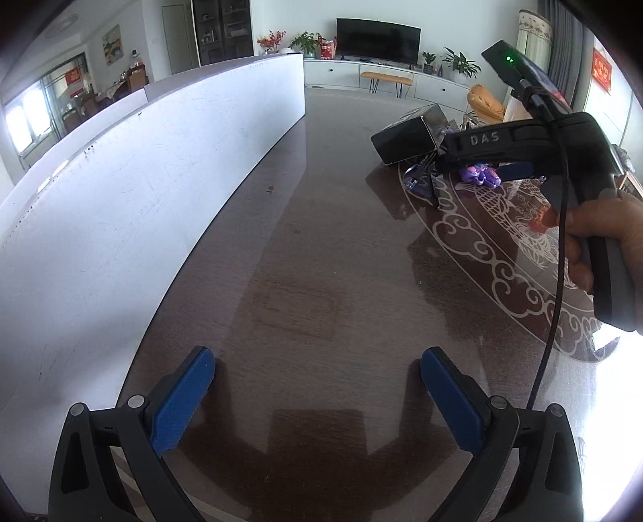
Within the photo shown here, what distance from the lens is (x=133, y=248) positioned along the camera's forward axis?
102 millimetres

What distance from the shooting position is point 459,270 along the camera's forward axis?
0.475 ft

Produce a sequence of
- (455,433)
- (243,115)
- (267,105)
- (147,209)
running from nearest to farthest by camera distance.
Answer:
1. (455,433)
2. (147,209)
3. (243,115)
4. (267,105)

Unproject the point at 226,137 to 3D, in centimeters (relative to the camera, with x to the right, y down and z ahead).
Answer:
(-6.6, -10.8, 15.6)

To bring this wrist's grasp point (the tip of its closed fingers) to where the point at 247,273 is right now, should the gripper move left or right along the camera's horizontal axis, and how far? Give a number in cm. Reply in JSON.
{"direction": "left", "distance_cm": 4.0}

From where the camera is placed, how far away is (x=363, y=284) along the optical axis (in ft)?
0.459

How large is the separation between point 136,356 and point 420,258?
0.611 feet

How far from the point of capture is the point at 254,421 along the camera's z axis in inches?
3.88

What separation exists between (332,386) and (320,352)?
0.058ft

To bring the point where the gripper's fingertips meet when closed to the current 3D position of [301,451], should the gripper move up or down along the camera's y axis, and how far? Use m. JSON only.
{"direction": "down", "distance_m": 0.040}

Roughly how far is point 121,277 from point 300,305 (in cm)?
9.7

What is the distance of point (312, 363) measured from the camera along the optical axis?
4.52 inches

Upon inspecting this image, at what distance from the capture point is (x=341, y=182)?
197mm

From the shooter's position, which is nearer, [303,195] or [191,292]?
[191,292]

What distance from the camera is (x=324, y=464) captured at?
87 millimetres

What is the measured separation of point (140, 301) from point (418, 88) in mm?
2907

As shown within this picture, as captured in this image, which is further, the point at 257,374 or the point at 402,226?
the point at 402,226

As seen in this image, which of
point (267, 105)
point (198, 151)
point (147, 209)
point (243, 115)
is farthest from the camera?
point (267, 105)

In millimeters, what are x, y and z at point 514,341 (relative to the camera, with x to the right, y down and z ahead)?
(124, 37, 115)

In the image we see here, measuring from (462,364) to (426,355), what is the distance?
29 mm

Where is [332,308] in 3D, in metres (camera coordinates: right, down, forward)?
(0.009, 0.014, 0.132)

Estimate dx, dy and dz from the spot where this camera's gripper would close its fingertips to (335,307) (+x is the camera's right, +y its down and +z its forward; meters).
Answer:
(0.011, -0.021, 0.001)

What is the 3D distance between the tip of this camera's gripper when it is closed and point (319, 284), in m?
0.035

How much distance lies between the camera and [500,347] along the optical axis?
114 millimetres

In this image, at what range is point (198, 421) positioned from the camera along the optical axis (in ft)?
0.316

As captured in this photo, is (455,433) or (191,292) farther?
(191,292)

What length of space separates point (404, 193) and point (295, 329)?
0.145 meters
